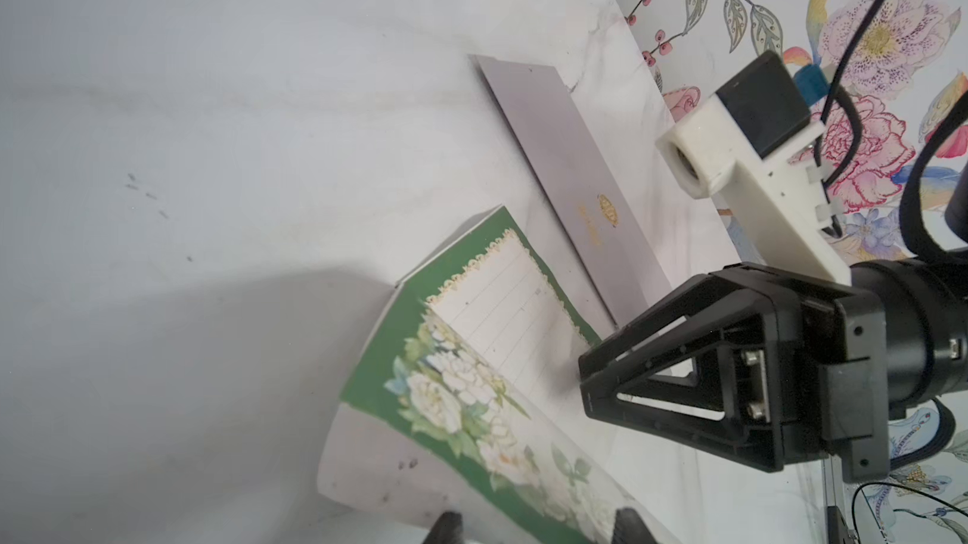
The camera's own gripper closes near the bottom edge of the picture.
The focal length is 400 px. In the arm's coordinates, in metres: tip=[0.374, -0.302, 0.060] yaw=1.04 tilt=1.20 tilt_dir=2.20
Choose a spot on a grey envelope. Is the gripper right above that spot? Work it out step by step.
Grey envelope: at (568, 187)
Going straight down, the gripper lands at: (431, 543)
Offset right in the image ~ 0.068 m
Offset up in the image ~ 0.195 m
Image right, in the arm's axes = (cos(yaw), sin(yaw)) = (cos(1.04), sin(1.04)) = (0.506, 0.862)
Image up, in the arm's axes = (-sin(yaw), cos(yaw)) = (-0.862, 0.506)
Move = offset right * image right + offset up * image up = 0.068 * (0.506, 0.862) + 0.195 * (-0.862, 0.506) = (-0.134, 0.157) m
Goal = tip + move = (0.374, -0.302) + (-0.134, 0.157) = (0.240, -0.145) m
Distance to move = sqrt((-0.134)**2 + 0.157**2) = 0.206 m
Lined up (within 0.02 m)? 0.206 >= 0.02, so no
